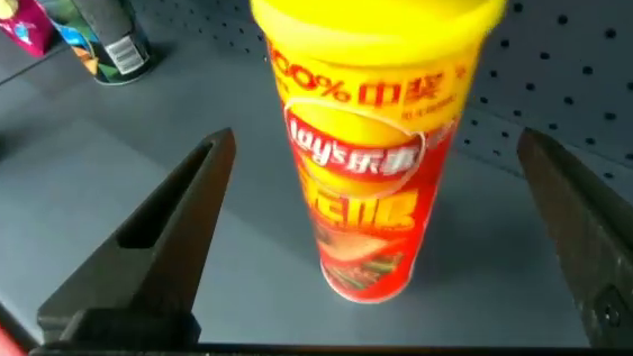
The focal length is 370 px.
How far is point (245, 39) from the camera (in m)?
0.408
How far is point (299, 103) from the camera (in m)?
0.107
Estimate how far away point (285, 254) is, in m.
0.274
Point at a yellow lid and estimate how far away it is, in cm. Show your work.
Location: (363, 8)
Edges: (252, 8), (503, 8)
Span in the image = 503 − 252 = 251 px
Physical span ≈ 6.1 cm
Distance = focal length × physical span ÷ span in the image = 370 × 6.1 ÷ 251 = 9.0 cm
